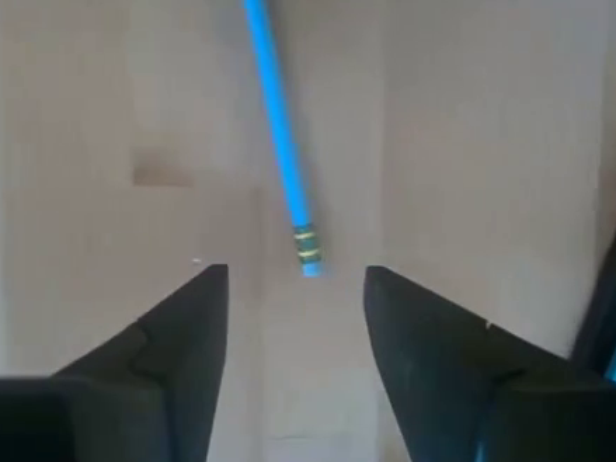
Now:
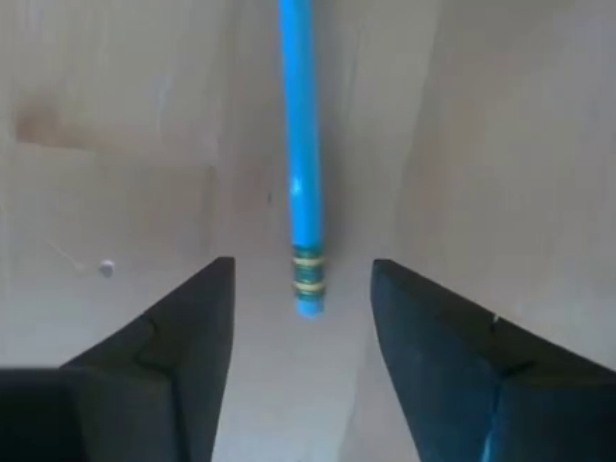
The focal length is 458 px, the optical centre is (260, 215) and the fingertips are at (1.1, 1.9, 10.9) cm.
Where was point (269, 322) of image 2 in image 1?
[286, 287]
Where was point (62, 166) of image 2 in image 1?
[163, 197]
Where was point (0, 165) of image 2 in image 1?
[124, 200]
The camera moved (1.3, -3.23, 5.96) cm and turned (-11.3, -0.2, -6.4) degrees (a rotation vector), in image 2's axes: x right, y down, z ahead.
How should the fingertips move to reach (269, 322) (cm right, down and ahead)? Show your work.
Same point in image 1: (286, 287)
Lens distortion: small
Corrected for the turn = (286, 287) rotated by (11.3, 0.2, 6.4) degrees = (284, 199)
Shift in y = 199 - 322 = -123 px
Pixels from centre = 199 - 215 = -16 px
Depth = (focal length · move down - pixels from centre · move ahead) / shift = (458 · (-3.23) - (-16) · 5.96) / (-123) = (-1479.34 - (-95.36)) / (-123) = -1383.98 / (-123) = 11.3 cm
Right of the camera = (x - centre x) · depth / focal length = (269 - 260) · 11.3 / 458 = 0.2 cm
Down from the camera = (y - centre y) · depth / focal length = (322 - 215) · 11.3 / 458 = 2.6 cm
Offset = (right, down, depth) - fingertips = (0.2, 2.6, 11.3) - (1.1, 1.9, 10.9) = (-0.9, 0.7, 0.4) cm
Between the fingers? yes
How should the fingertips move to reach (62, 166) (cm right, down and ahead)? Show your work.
Same point in image 1: (163, 197)
Lens distortion: small
Corrected for the turn = (163, 197) rotated by (11.3, 0.2, 6.4) degrees = (170, 94)
Shift in x = 170 - 62 = 108 px
Pixels from centre = 170 - 260 = -90 px
Depth = (focal length · move right - pixels from centre · move ahead) / shift = (458 · 1.3 - (-90) · 5.96) / 108 = (595.4 - (-536.4)) / 108 = 1131.8 / 108 = 10.5 cm
Right of the camera = (x - centre x) · depth / focal length = (62 - 260) · 10.5 / 458 = -4.5 cm
Down from the camera = (y - centre y) · depth / focal length = (166 - 215) · 10.5 / 458 = -1.1 cm
Offset = (right, down, depth) - fingertips = (-4.5, -1.1, 10.5) - (1.1, 1.9, 10.9) = (-5.6, -3.0, -0.4) cm
Between the fingers? no
